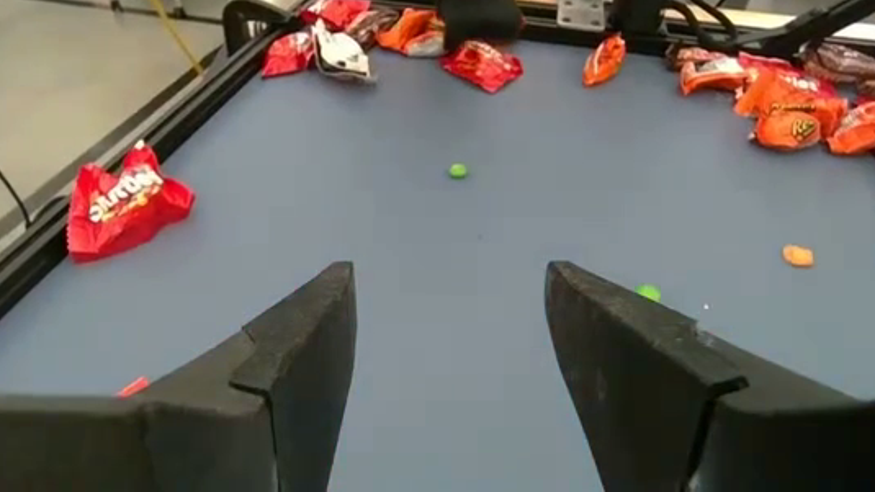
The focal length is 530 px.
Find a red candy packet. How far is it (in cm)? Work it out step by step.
Pixel: (131, 203)
Edge pixels: (111, 174), (139, 243)
Size in pixels = √((139 - 111)² + (243 - 174)²) = 74 px
Physical size ≈ 4.8 cm
Distance = focal length · physical size / size in pixels = 530 · 4.8 / 74 = 34.4 cm
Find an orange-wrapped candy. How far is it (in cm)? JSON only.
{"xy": [859, 138], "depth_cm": 41.9}
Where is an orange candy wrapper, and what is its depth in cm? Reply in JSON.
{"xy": [604, 61], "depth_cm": 51.2}
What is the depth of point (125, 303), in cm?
30.5
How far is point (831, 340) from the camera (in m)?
0.292
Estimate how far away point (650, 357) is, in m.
0.068
